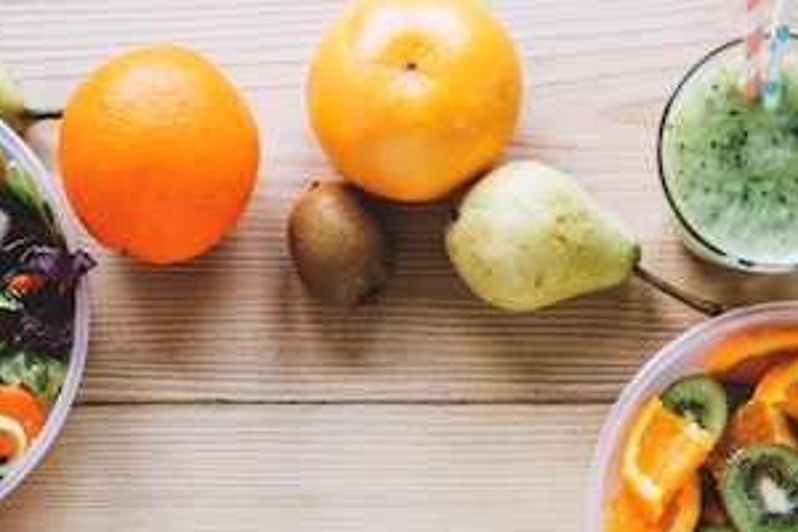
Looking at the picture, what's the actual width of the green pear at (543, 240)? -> 57 mm
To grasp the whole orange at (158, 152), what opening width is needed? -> 79 mm
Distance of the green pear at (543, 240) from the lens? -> 959 mm
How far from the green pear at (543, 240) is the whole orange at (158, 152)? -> 156 mm
